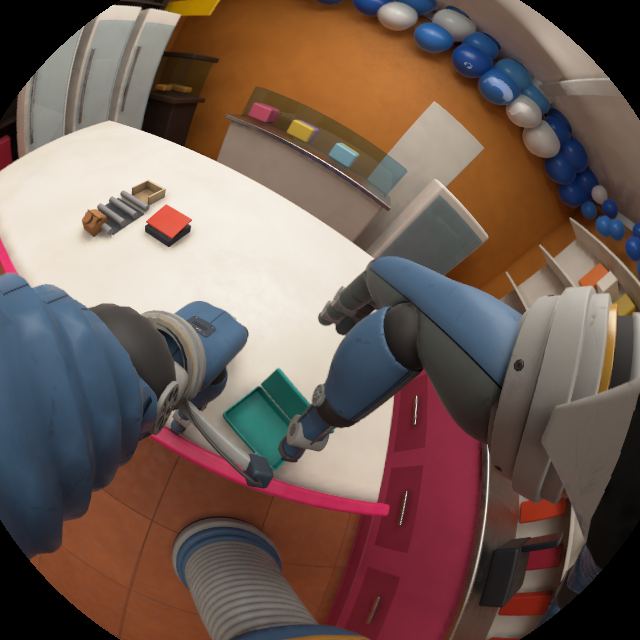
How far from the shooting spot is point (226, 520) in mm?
774

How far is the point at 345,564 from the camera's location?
3.024 ft

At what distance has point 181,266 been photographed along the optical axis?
0.503m

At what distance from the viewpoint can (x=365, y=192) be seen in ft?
6.407

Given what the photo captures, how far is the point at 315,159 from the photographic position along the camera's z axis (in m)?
1.822

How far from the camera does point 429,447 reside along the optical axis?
1153 mm

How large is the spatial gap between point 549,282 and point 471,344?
289.5 cm

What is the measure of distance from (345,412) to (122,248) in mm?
660

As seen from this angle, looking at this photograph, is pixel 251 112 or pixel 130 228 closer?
pixel 130 228

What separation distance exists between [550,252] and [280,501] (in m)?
3.914

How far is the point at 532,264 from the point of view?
6.775ft

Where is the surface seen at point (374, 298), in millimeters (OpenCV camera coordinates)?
(42, -16, 170)

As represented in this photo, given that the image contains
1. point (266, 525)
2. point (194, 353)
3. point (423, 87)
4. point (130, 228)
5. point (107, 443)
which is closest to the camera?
point (107, 443)

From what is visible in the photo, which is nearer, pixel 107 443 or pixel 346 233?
pixel 107 443

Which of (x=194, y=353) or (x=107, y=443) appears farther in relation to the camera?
(x=194, y=353)

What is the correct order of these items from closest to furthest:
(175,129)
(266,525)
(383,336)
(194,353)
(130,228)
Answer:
(383,336) → (194,353) → (130,228) → (266,525) → (175,129)

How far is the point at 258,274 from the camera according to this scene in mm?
625

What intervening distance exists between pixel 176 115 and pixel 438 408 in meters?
3.738

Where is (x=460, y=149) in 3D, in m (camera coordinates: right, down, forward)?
(1.606, -1.949, 1.725)

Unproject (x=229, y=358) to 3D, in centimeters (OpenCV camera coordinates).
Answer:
(-10.9, 4.6, 25.5)

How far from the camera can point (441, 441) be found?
3.623 feet

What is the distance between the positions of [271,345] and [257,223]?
468 mm

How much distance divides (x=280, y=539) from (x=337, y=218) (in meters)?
2.820
